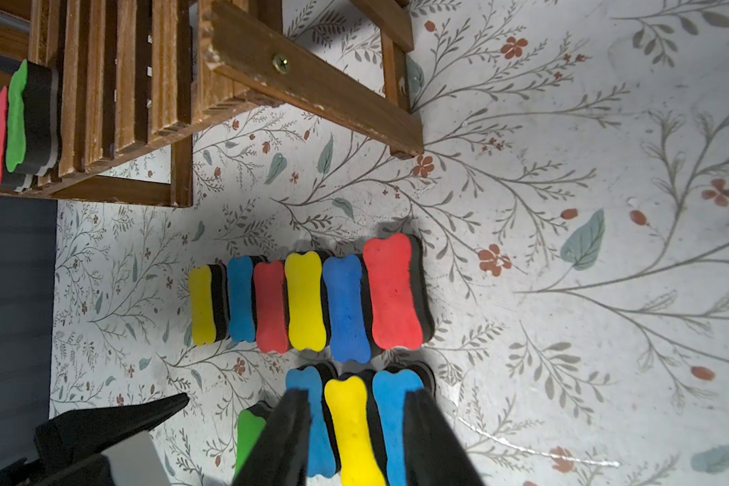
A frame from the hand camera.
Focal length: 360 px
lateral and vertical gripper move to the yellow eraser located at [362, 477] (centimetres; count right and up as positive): (0.2, -17.7)
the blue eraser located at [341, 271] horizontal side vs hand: left
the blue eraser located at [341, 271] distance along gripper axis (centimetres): 15.6
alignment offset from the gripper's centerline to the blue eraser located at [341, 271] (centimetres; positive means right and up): (-1.5, -7.5)
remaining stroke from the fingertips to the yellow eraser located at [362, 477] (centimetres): 7.9
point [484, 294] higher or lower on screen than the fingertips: higher
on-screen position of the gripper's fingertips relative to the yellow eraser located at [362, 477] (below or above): above
